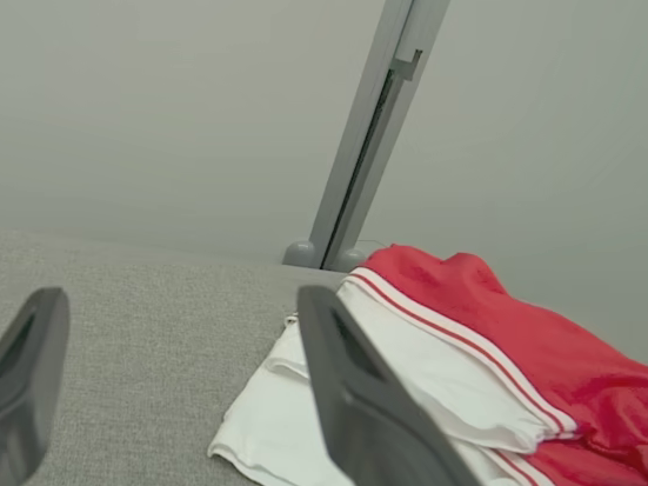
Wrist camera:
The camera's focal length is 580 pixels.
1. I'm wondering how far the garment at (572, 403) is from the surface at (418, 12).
0.488m
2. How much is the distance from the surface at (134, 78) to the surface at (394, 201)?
0.365m
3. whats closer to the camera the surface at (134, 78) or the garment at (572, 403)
the garment at (572, 403)
